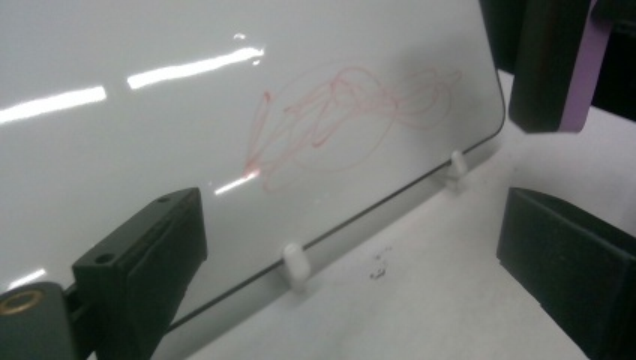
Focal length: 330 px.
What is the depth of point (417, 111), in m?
0.256
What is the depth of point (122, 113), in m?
0.149
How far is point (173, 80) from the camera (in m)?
0.161
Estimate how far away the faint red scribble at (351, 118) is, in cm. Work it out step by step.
Real size ~ 6.1 cm
Edge pixels: (338, 71), (363, 159)
Size in pixels = sqrt((363 - 338)**2 + (159 - 71)**2) = 91 px
Distance = focal length * real size / size in pixels = 330 * 6.1 / 91 = 22.1 cm
